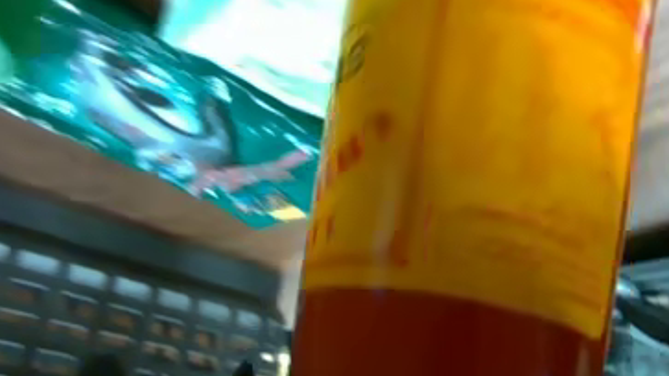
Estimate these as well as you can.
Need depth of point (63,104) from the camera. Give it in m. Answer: Point (63,104) sits about 0.300 m away.
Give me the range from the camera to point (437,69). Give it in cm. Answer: About 8.4 cm from the camera.
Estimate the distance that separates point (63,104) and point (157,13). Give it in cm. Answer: My estimate is 9.0 cm.
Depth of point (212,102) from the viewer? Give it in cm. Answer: That's 26.5 cm.
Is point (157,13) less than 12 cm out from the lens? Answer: No.
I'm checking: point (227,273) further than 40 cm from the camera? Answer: Yes.
